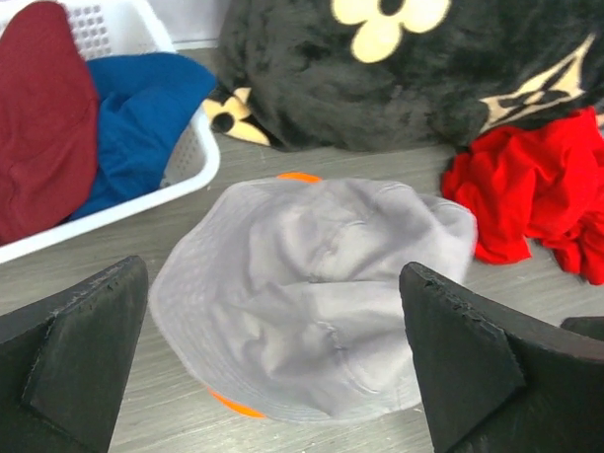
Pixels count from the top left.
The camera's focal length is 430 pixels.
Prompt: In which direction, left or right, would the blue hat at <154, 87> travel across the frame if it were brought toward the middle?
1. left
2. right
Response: 2

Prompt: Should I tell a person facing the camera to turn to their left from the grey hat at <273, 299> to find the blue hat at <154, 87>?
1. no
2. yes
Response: 1

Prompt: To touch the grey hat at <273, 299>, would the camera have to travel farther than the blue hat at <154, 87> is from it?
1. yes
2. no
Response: 2

